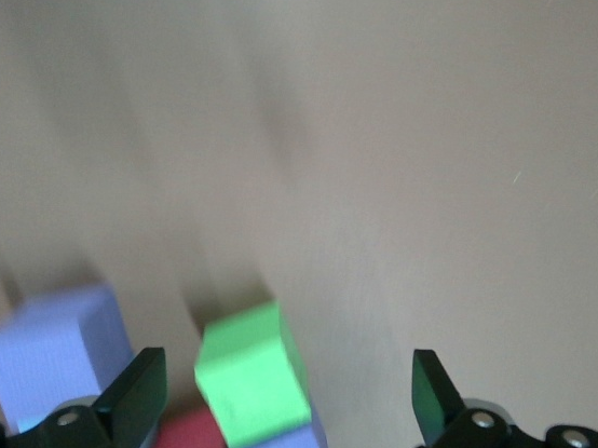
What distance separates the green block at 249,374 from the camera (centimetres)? 26.1 centimetres, roughly.
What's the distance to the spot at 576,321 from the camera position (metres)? The camera is 0.347 metres from the spot at 576,321.
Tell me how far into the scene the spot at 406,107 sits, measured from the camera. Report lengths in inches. 11.7 inches.
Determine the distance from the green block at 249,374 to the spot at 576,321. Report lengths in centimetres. About 28.1 centimetres, straight-line.
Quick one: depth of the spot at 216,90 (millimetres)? Around 287 millimetres.
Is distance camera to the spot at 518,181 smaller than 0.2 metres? No.
